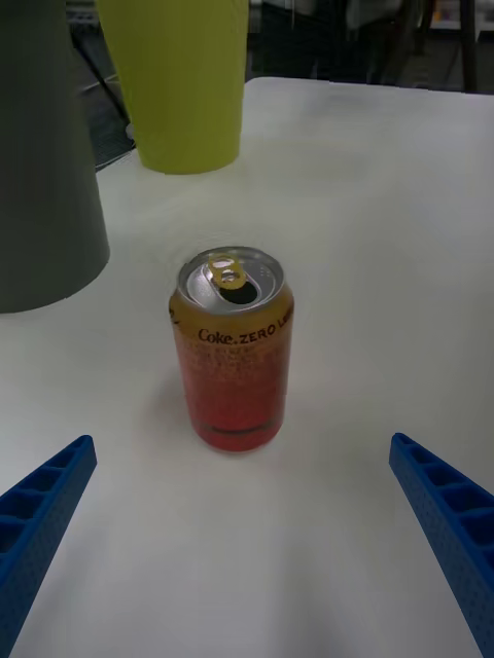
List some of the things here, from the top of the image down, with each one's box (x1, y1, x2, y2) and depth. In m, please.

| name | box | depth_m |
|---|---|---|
| yellow-green cup | [98, 0, 248, 174] | 0.485 |
| dark gray cup | [0, 0, 109, 313] | 0.353 |
| red soda can | [170, 247, 294, 452] | 0.192 |

